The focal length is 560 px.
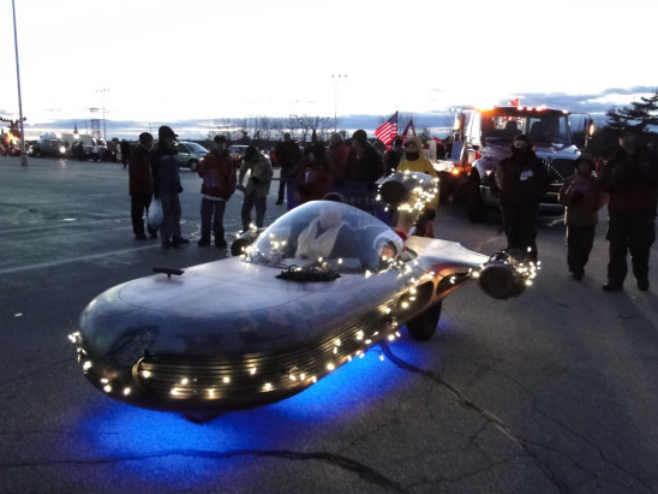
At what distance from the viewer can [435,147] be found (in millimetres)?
15976

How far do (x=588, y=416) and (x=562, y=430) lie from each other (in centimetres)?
31

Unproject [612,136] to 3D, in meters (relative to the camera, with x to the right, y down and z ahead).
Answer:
(27.36, -10.65, 54.67)

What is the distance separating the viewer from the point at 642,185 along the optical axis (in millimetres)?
6381

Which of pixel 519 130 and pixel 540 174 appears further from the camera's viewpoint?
pixel 519 130

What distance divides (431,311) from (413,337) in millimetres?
261

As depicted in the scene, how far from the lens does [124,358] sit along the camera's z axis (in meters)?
2.60

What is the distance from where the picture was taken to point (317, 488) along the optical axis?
267cm

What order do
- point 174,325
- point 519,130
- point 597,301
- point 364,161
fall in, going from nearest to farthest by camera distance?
1. point 174,325
2. point 597,301
3. point 364,161
4. point 519,130

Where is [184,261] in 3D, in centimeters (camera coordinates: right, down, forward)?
(-197, 20, 757)

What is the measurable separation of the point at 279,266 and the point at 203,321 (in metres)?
1.22

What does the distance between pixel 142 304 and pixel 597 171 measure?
691 centimetres

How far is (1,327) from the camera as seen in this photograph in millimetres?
4728

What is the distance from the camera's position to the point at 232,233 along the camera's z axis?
33.7ft

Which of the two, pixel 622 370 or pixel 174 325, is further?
pixel 622 370

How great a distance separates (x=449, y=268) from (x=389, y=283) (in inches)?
34.8

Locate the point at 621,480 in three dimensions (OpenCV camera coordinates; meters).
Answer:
(1.47, 1.17, 2.85)

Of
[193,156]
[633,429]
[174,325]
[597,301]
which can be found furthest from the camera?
[193,156]

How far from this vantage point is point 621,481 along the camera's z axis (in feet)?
9.30

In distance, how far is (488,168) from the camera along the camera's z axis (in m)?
11.8

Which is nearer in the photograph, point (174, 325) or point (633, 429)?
point (174, 325)

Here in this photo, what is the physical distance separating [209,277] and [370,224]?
1.35 meters

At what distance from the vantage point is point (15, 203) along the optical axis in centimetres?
1370
